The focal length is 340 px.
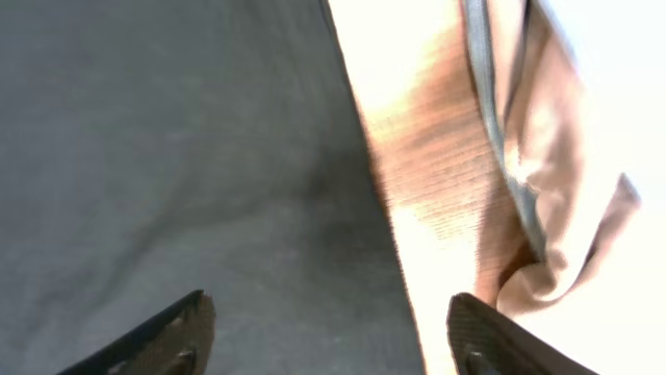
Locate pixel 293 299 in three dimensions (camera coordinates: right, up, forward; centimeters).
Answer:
(-2.1, -6.7, 19.8)

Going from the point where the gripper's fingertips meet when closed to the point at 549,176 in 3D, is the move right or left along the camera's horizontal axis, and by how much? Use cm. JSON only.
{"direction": "right", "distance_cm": 6.8}

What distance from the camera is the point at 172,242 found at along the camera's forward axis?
20.1 cm

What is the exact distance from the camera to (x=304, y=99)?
5.83 inches

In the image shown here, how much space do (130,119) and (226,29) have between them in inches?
2.85

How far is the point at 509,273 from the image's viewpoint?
0.161 meters

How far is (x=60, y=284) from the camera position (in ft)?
0.794

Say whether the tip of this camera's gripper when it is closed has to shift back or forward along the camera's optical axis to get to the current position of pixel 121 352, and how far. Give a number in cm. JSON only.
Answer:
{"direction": "back", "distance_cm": 3.5}

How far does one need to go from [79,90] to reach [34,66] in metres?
0.025

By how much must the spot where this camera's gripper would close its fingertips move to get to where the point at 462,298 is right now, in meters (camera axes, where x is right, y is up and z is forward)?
(0.034, 0.006, -0.008)

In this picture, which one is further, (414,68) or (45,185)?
(45,185)

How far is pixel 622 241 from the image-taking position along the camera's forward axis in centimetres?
9.8

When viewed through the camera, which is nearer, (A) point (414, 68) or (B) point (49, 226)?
(A) point (414, 68)

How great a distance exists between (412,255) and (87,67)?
0.608ft

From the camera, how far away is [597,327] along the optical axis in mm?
113

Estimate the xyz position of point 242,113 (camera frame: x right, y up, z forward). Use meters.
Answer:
(-0.040, 0.034, 0.157)

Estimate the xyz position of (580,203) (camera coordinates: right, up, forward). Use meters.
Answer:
(0.072, -0.005, 0.096)

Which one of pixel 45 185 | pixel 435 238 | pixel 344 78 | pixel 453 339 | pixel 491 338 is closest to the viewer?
pixel 491 338

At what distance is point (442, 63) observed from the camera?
130 mm

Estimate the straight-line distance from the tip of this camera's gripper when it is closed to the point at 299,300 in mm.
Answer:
110

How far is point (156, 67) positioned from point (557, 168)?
0.167 m

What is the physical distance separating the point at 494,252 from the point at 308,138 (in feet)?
0.337

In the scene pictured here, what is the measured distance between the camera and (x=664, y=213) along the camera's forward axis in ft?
0.303

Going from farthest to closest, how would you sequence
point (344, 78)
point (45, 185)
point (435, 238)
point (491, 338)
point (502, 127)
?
point (45, 185) → point (435, 238) → point (344, 78) → point (502, 127) → point (491, 338)

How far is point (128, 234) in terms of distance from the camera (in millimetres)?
206

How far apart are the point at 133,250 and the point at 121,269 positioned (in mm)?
23

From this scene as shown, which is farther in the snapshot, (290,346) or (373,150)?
(290,346)
